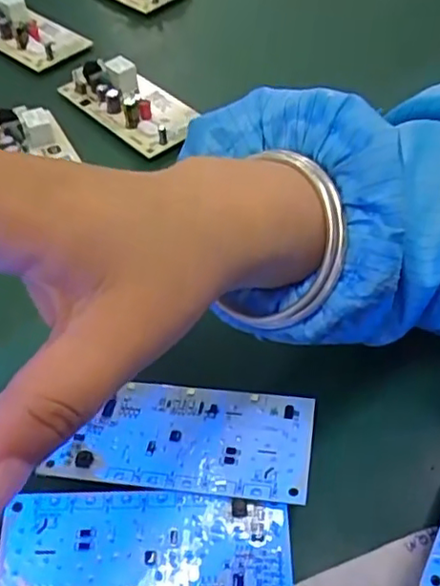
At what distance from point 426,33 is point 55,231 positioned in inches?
30.56

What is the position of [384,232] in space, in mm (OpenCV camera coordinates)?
(55, -20, 206)

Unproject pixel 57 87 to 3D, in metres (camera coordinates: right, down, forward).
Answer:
(-0.120, -0.151, 0.472)

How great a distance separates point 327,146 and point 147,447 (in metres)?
0.145

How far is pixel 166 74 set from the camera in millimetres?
557

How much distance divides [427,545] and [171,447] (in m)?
0.116

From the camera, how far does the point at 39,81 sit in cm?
48.3

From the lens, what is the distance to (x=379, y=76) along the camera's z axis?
970 millimetres

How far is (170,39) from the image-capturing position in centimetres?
52.6

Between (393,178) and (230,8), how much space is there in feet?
2.673

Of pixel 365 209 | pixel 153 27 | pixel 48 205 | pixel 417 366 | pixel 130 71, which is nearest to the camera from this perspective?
pixel 48 205

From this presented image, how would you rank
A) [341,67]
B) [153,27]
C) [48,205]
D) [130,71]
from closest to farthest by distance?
1. [48,205]
2. [130,71]
3. [153,27]
4. [341,67]

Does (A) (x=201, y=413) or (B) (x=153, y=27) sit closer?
(A) (x=201, y=413)

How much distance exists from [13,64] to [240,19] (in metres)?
0.540

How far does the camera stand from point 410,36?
842 mm

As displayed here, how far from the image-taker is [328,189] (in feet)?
0.701

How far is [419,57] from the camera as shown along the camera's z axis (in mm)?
879

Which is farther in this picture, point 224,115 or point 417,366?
point 417,366

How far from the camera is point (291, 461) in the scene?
0.257m

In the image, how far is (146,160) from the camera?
41.4 centimetres

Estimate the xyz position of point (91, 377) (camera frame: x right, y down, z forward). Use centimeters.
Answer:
(-2.9, 1.9, 14.0)

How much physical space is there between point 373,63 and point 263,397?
793 mm

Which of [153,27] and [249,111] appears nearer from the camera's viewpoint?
[249,111]
